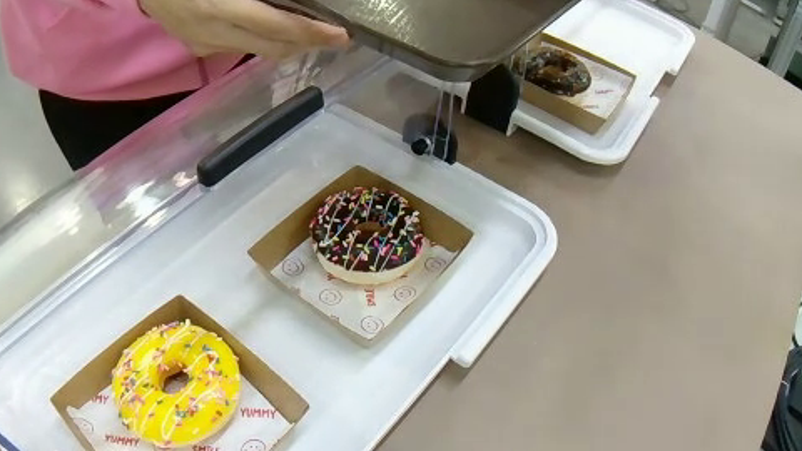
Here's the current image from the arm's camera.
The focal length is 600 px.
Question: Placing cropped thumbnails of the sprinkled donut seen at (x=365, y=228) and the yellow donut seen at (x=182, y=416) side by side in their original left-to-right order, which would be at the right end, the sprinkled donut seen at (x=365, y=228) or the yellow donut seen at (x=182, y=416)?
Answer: the sprinkled donut

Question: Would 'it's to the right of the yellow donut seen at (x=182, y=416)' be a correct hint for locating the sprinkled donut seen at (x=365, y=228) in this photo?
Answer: yes

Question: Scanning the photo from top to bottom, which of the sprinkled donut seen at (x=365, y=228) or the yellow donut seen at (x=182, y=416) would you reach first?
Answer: the sprinkled donut

